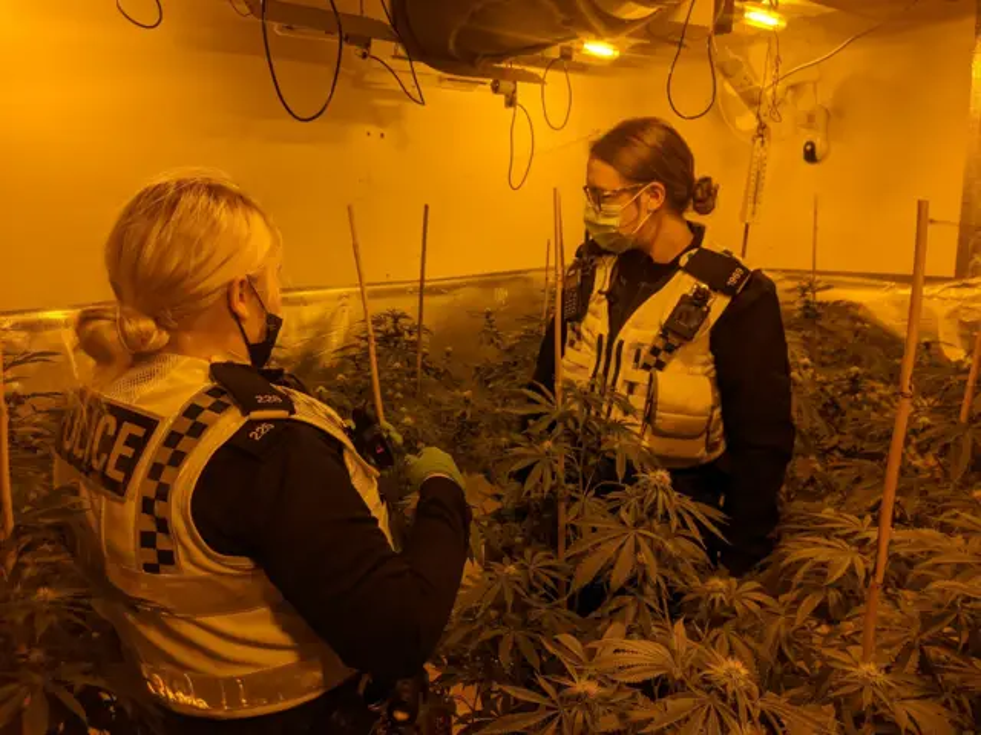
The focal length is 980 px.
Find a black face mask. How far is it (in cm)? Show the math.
Pixel: (267, 342)
Edge pixels: (252, 282), (259, 369)
Span in the image = sqrt((259 - 252)^2 + (369 - 282)^2) = 87 px
Actual span ≈ 10.9 cm
Distance = focal length * actual span / span in the image = 980 * 10.9 / 87 = 122.8 cm
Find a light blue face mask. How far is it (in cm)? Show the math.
Pixel: (612, 225)
Edge pixels: (589, 233), (652, 212)
Span in the image = sqrt((652 - 589)^2 + (233 - 212)^2) = 66 px
Actual span ≈ 12.3 cm
Distance = focal length * actual span / span in the image = 980 * 12.3 / 66 = 182.6 cm
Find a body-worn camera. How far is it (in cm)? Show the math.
Pixel: (371, 440)
Edge pixels: (354, 409), (387, 469)
Span in the image = sqrt((387 - 354)^2 + (469 - 409)^2) = 68 px
Actual span ≈ 9.0 cm
Distance = focal length * actual span / span in the image = 980 * 9.0 / 68 = 129.7 cm
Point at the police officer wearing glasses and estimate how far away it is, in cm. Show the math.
Pixel: (681, 333)
Edge pixels: (607, 133), (761, 559)
Span in the image = sqrt((761 - 607)^2 + (559 - 133)^2) = 453 px
Actual span ≈ 80.5 cm
Distance = focal length * actual span / span in the image = 980 * 80.5 / 453 = 174.2 cm
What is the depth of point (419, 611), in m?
1.103
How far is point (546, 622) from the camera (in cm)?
140.2
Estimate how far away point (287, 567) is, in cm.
107.2
